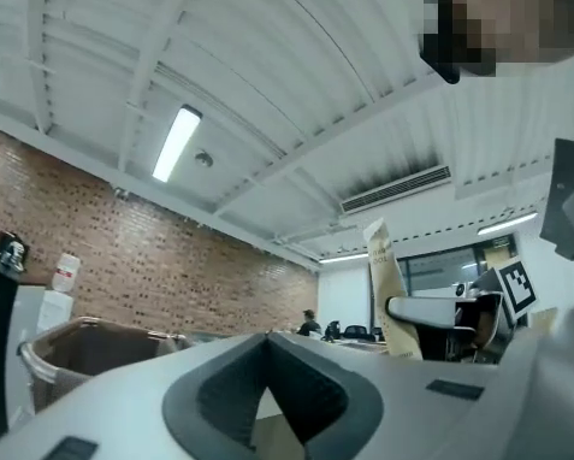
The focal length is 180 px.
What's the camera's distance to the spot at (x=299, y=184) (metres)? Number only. 3.07
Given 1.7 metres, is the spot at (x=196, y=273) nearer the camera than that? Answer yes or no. no
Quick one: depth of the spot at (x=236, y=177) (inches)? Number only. 120
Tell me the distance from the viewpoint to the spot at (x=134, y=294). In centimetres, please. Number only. 225
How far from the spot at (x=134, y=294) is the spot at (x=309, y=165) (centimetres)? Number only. 356
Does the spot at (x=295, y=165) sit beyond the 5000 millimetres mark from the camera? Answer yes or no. no
